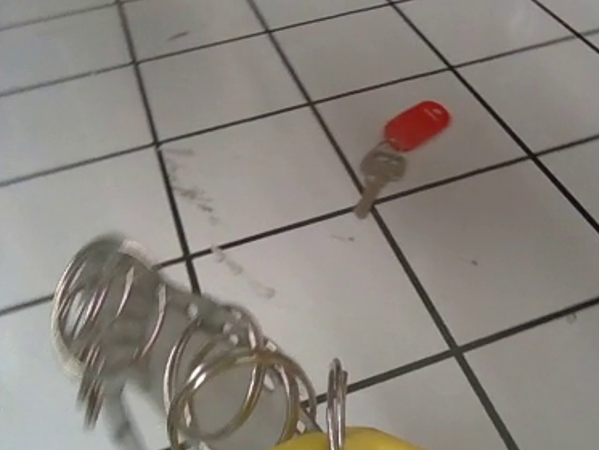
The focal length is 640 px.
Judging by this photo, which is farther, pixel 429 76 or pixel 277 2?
pixel 277 2

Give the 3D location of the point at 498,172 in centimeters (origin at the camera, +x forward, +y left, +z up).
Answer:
(35.0, -11.1, 2.9)

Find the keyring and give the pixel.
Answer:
(179, 360)

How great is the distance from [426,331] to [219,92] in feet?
0.746

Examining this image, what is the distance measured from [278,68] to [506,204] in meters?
0.192

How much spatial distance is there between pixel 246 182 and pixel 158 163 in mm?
58

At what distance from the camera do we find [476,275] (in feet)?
0.991

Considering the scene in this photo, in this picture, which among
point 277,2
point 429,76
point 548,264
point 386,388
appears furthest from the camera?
point 277,2

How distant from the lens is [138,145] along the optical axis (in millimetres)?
395

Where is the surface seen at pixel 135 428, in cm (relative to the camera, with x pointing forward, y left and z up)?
(26.3, 6.8, -8.4)

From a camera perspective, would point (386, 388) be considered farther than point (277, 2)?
No

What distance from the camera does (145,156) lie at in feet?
1.269

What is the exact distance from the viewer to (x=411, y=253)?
31.6 cm

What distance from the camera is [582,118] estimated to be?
0.378 m

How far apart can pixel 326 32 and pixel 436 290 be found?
24.7cm

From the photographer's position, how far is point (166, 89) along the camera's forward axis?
43.5 cm

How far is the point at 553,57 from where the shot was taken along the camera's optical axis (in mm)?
425

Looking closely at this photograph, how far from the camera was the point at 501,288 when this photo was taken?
29.5 centimetres
